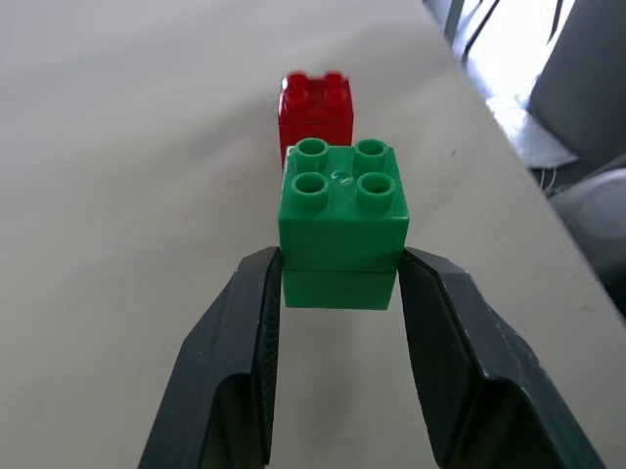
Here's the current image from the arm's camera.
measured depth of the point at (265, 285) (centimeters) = 7.7
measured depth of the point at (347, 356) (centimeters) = 10.0
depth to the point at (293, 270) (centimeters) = 10.4
